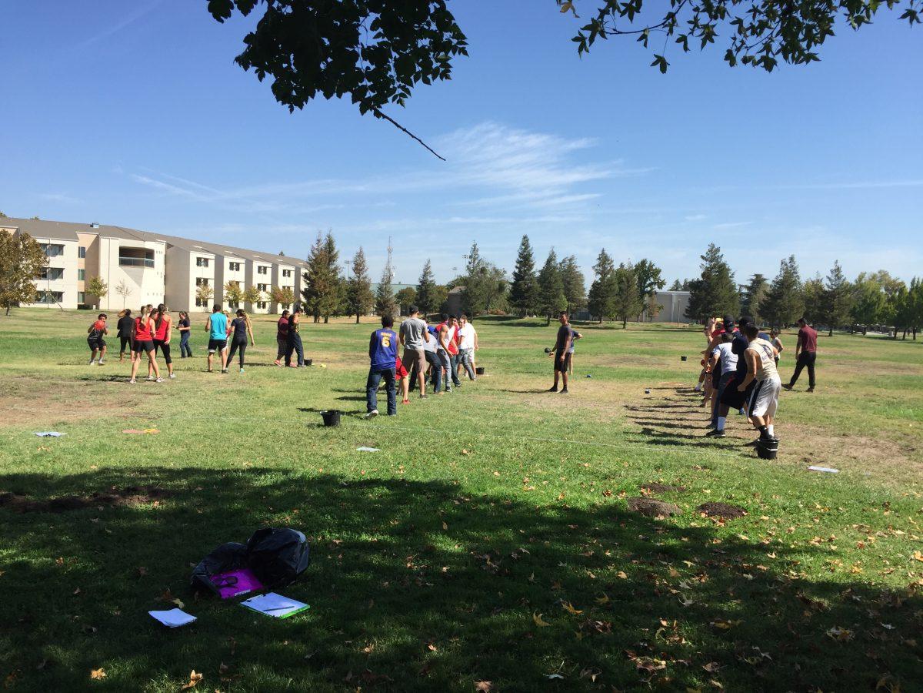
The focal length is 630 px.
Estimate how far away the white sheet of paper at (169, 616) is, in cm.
401.2
